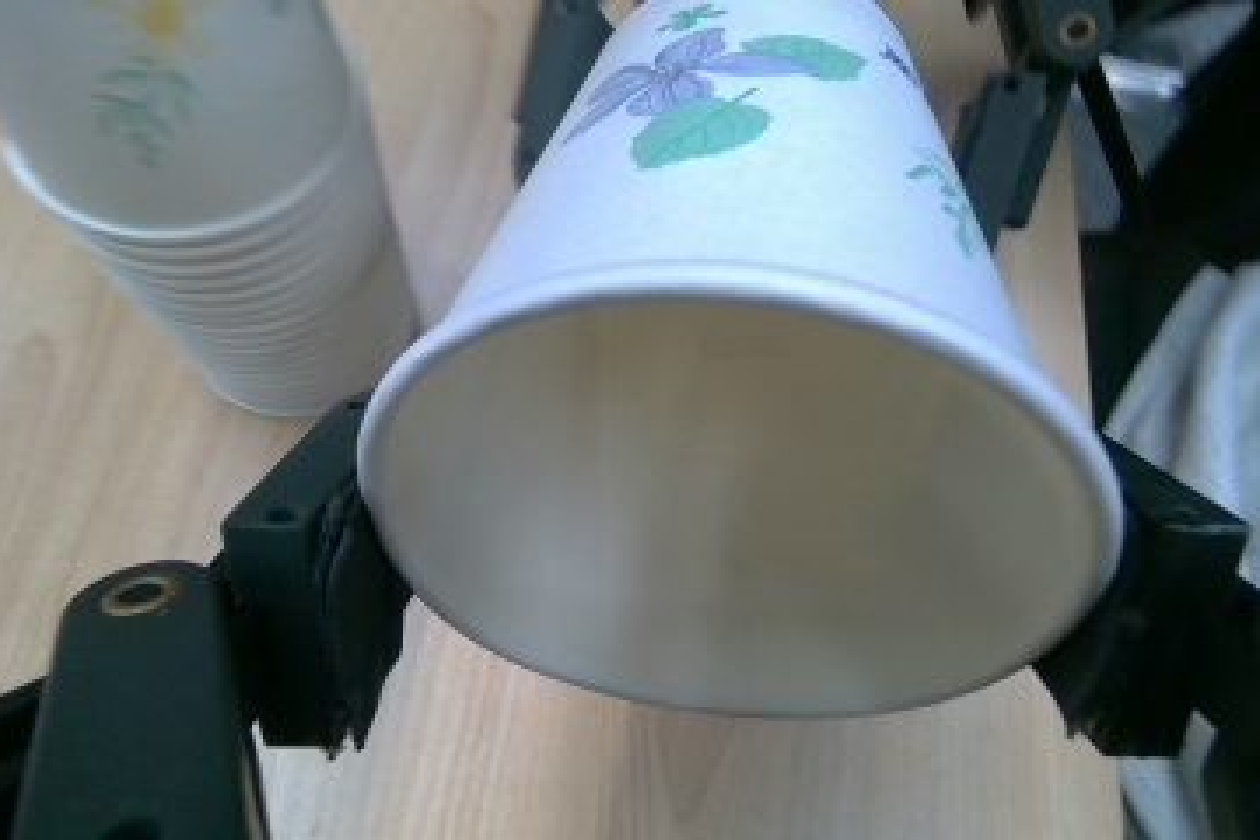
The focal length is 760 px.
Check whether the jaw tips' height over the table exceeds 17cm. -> Nope.
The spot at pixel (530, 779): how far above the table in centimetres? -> 0.0cm.
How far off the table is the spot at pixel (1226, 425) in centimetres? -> 1.5cm.
